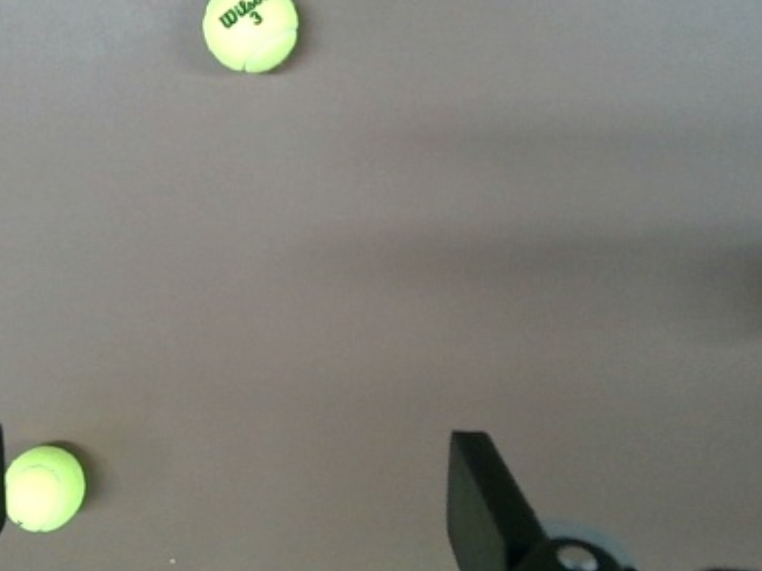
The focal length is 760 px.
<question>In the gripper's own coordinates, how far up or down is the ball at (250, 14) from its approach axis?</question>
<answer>15.0 cm up</answer>
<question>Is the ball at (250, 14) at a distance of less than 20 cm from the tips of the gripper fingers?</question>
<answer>no</answer>
